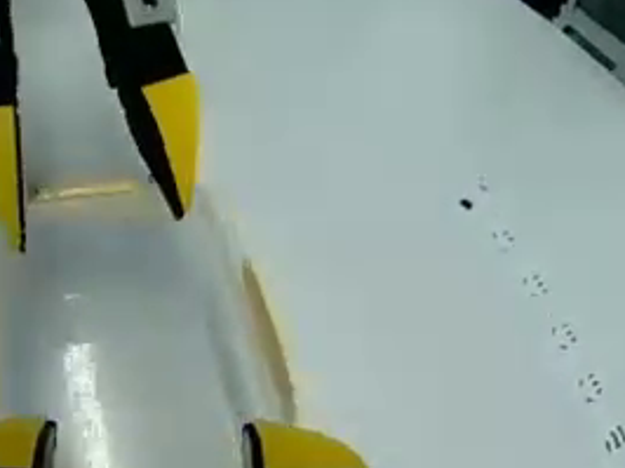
[request] What's the camera depth reading for the box @ (104, 356) (centimeters)?
[reply] 22.6
[request] Report the point-to-point distance between point (99, 234) and the box @ (104, 356). I need it in centimeters.
[reply] 8.2
[request] Could you figure out which of point (92, 419) and point (330, 5) is farther away?
[reply] point (330, 5)
[request] Find the distance between point (118, 107) and point (27, 262). I need it in centimeters.
[reply] 16.0
[request] is the camera less than 40 centimetres away from point (99, 234)
[reply] Yes
